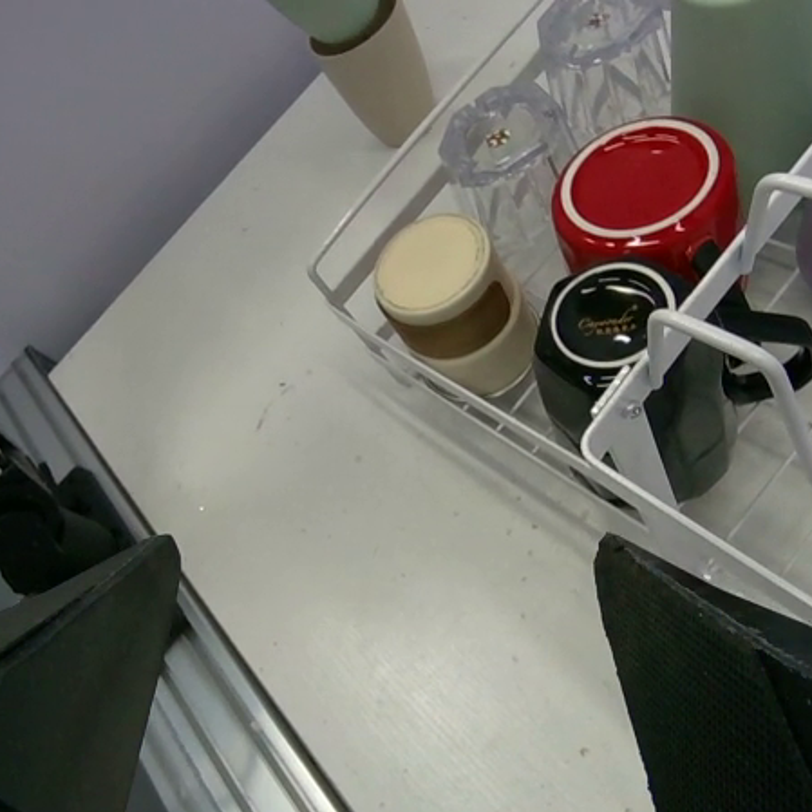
To get the red mug closer to the gripper, should someone slide it left or right in the camera image? Answer: left
Which way does the red mug travel if it's shoved inward, toward the photo's middle, right or left? Answer: left
Packing a shelf left to right in the order shown in the photo, does the pale green tumbler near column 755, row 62 go in after or before the tan cup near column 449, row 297? Answer: after
If the robot clears objects from left to right in the image, which does it pick first, the tan cup or the pale green tumbler? Answer: the tan cup
